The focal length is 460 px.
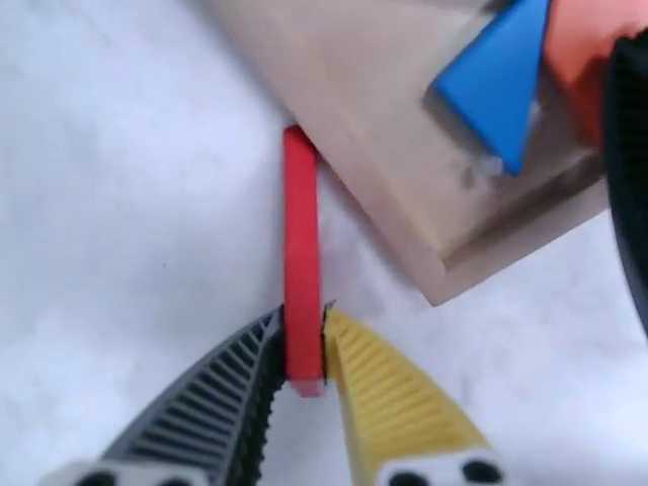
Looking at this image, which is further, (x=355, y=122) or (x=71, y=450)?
(x=71, y=450)

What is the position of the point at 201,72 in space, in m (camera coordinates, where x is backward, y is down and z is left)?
(-0.120, -0.045, 0.032)

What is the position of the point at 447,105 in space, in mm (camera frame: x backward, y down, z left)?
(-124, -38, -34)

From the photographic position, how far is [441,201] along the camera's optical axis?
0.136 metres

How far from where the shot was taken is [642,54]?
0.338 ft

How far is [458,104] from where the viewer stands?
0.387 feet

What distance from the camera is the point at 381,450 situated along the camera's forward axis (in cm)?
8.1

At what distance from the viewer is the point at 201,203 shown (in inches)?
5.32

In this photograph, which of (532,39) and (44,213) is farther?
(44,213)

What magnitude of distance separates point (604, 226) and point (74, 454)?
0.205m

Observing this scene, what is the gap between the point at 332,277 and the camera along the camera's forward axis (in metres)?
0.145

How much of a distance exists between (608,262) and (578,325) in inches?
0.92

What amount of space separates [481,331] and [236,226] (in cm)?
8.8

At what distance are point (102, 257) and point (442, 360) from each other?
116 mm

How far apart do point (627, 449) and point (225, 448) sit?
6.66 inches

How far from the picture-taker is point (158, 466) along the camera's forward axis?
0.075 metres

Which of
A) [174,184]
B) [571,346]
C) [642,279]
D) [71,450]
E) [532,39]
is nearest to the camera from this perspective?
[642,279]

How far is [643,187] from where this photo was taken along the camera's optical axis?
89mm

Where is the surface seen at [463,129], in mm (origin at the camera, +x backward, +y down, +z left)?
(-127, -32, -39)

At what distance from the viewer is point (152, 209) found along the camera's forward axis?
136 mm

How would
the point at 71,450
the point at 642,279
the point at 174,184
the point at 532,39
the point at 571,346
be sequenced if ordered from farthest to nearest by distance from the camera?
1. the point at 71,450
2. the point at 571,346
3. the point at 174,184
4. the point at 532,39
5. the point at 642,279

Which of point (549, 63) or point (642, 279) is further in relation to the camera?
point (549, 63)

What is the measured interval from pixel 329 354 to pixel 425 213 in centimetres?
5.3
